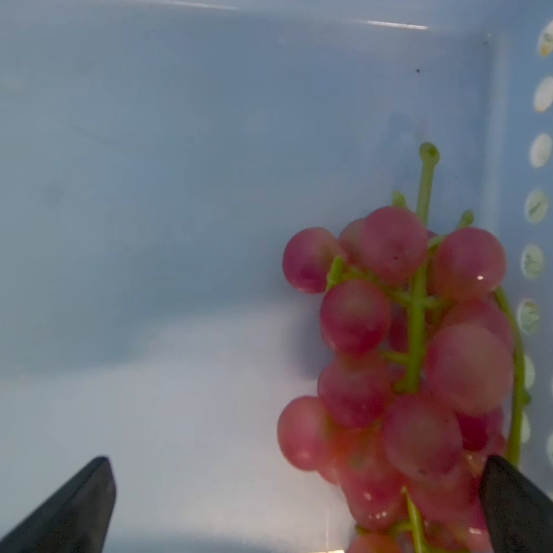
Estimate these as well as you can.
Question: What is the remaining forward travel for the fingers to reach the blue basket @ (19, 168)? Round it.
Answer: 6 cm.

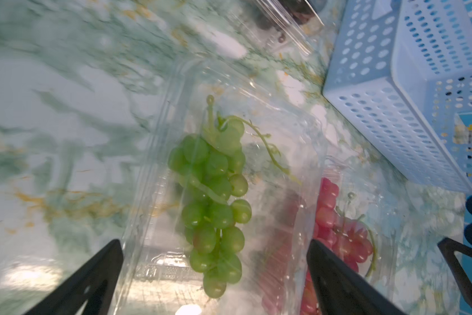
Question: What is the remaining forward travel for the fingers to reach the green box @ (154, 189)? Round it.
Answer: 7 cm.

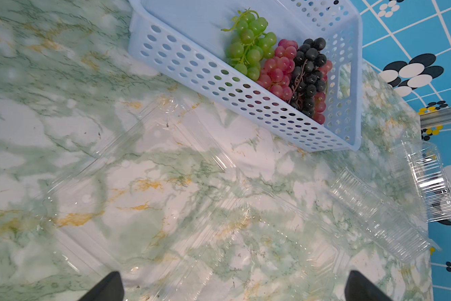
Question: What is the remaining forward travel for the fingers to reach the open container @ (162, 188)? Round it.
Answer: 15 cm.

